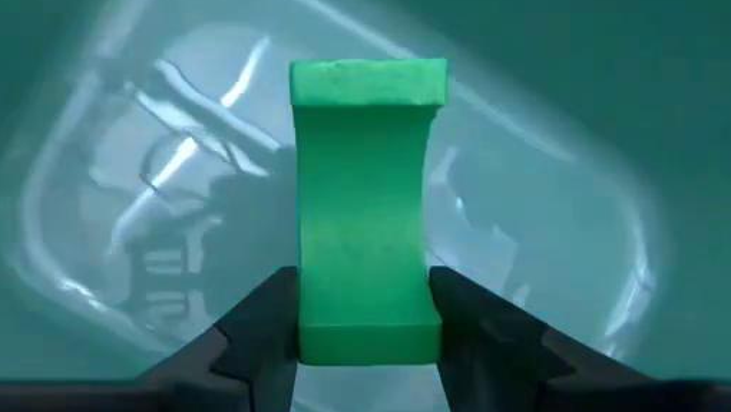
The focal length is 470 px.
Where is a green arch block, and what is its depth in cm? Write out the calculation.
Position in the image: (367, 102)
Edge pixels: (368, 60), (373, 363)
Size in pixels = √((373 - 368)² + (363 - 60)²) = 303 px
True size ≈ 5.7 cm
Distance from the camera = focal length · true size / size in pixels = 470 · 5.7 / 303 = 8.8 cm
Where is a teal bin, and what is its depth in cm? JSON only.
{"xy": [78, 214], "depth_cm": 16.5}
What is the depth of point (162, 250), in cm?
17.0
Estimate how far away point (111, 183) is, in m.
0.17
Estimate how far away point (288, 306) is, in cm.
8.4
